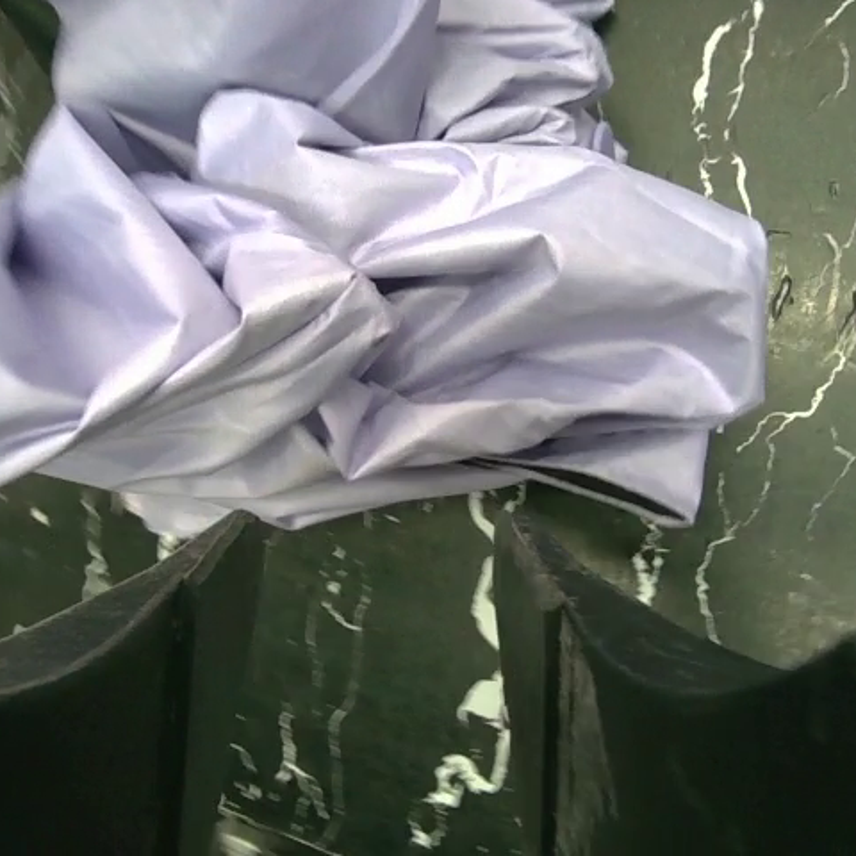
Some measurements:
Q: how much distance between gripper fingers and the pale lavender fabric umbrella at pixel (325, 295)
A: 0.045 meters.
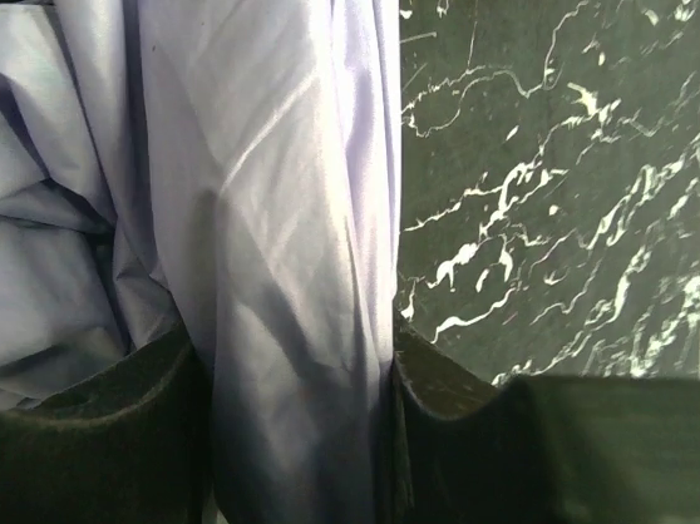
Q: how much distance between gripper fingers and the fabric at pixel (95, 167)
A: 0.064 meters.
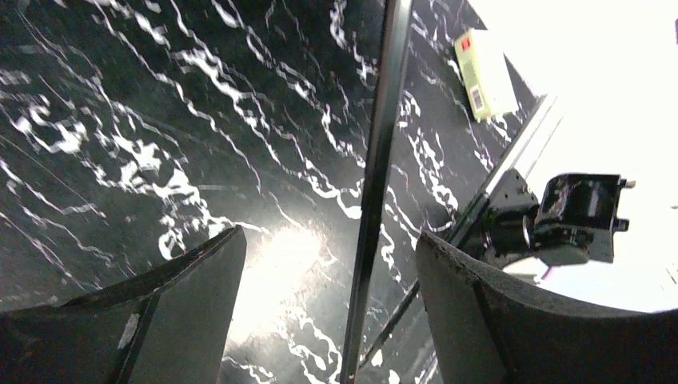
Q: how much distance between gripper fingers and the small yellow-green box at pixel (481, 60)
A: 0.411 meters.
